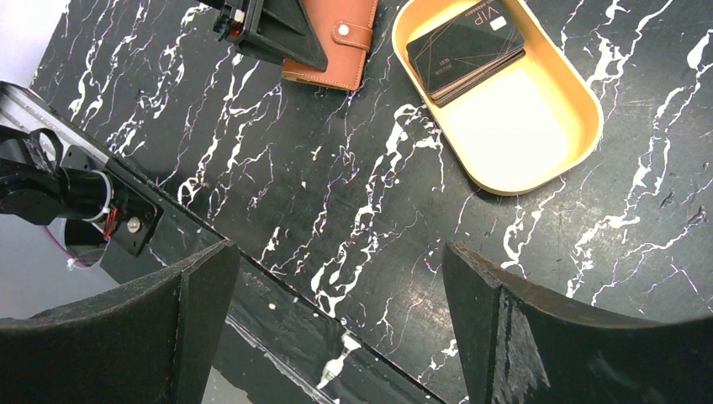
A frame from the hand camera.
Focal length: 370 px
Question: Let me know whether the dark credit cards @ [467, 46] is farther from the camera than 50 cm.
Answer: no

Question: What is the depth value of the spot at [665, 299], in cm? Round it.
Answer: 27 cm

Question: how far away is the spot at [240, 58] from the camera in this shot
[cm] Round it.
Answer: 42 cm

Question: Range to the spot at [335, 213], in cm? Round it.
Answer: 36 cm

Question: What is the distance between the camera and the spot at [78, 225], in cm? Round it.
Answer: 49 cm

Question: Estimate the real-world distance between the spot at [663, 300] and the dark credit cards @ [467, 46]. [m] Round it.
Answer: 0.25 m

